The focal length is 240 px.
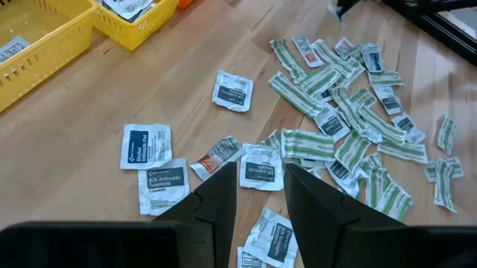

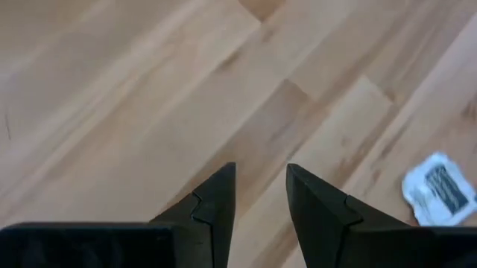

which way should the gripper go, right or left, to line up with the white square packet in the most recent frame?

Right

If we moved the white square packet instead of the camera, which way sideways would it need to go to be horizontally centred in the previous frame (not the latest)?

Right

